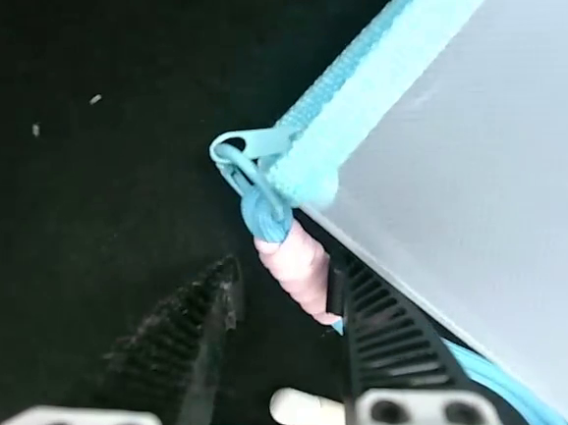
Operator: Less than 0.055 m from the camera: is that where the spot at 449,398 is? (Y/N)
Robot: N.
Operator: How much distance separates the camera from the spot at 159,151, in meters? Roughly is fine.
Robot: Roughly 0.11 m from the viewpoint.
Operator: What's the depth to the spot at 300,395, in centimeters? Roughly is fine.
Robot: Roughly 15 cm.
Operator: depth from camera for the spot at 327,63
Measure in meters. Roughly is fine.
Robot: The depth is 0.11 m.
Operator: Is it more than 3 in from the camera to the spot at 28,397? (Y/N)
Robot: Y.
